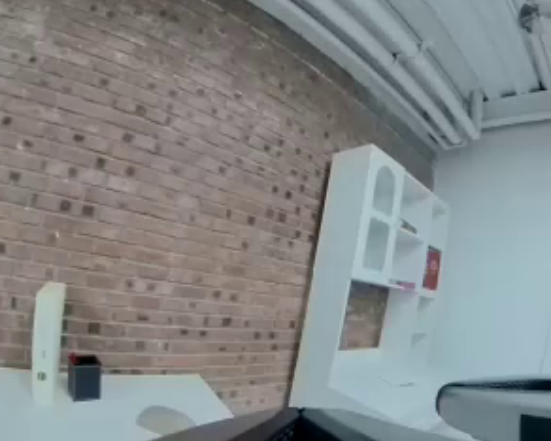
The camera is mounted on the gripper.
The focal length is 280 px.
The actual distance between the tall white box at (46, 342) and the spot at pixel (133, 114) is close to 83.9 centimetres.
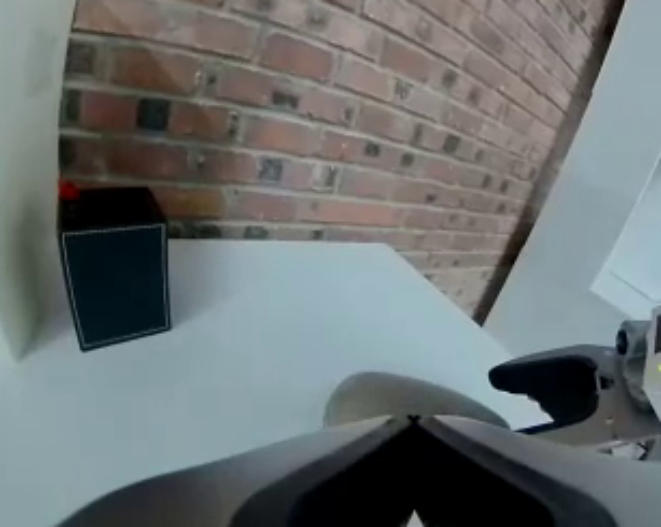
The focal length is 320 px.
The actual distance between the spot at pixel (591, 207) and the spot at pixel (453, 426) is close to 89.0 centimetres.
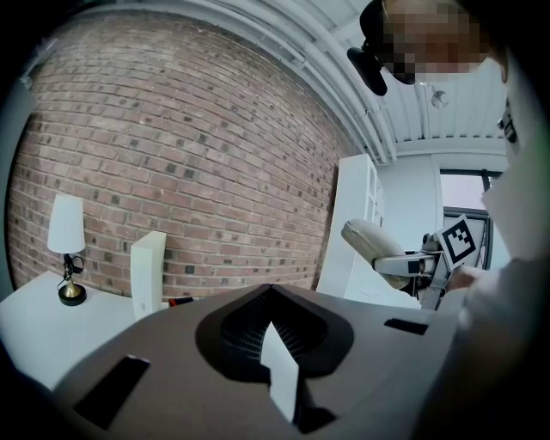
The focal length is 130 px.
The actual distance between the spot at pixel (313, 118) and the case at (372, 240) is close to 117.6 centimetres.
